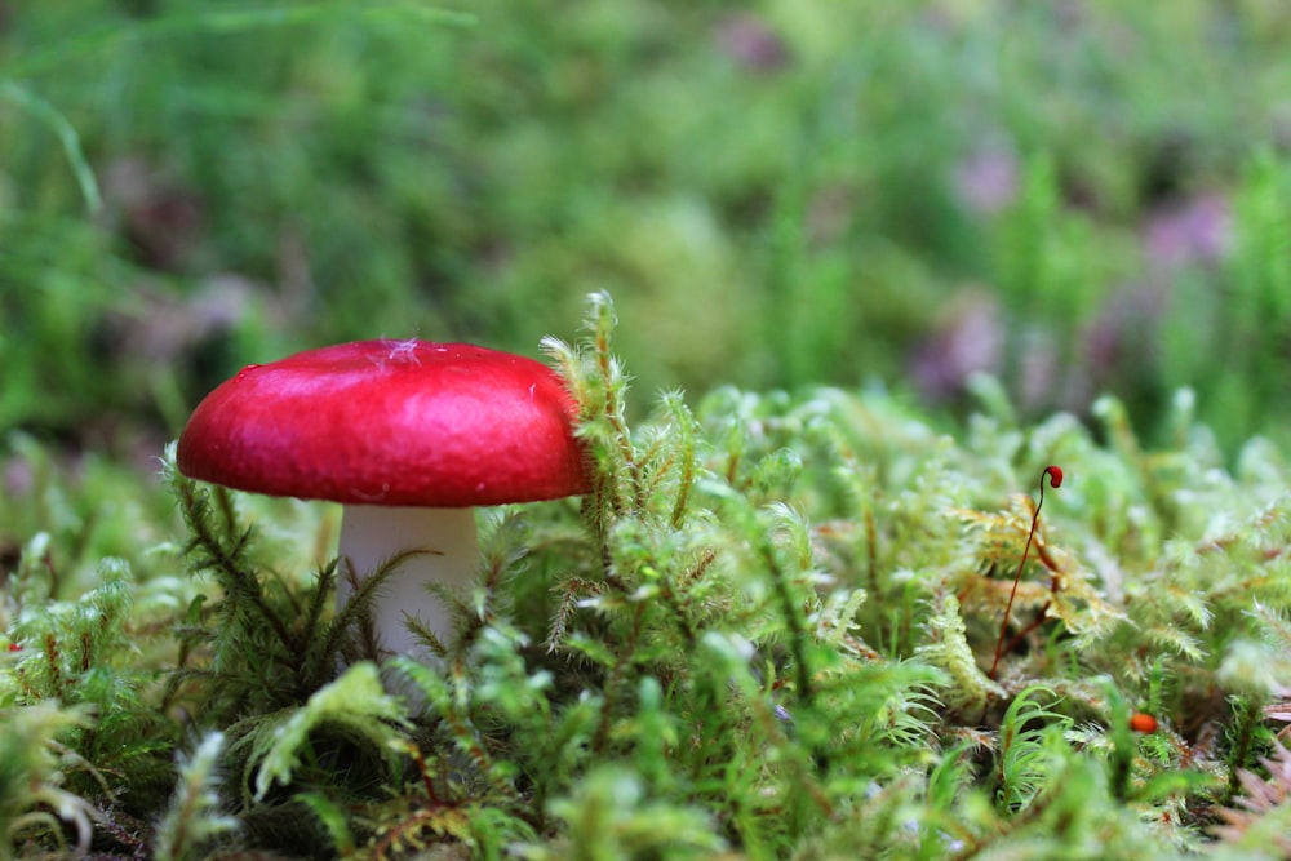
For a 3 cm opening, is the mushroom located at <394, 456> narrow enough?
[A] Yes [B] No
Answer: [B] No
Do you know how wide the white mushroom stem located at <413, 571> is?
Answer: 1.8 cm.
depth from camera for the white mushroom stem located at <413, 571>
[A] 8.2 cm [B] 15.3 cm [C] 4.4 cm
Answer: [B] 15.3 cm
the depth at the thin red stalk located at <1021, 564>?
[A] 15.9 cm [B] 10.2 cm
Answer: [A] 15.9 cm
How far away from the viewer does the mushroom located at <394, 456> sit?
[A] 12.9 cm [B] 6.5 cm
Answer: [A] 12.9 cm
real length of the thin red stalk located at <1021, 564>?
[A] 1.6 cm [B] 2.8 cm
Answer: [B] 2.8 cm
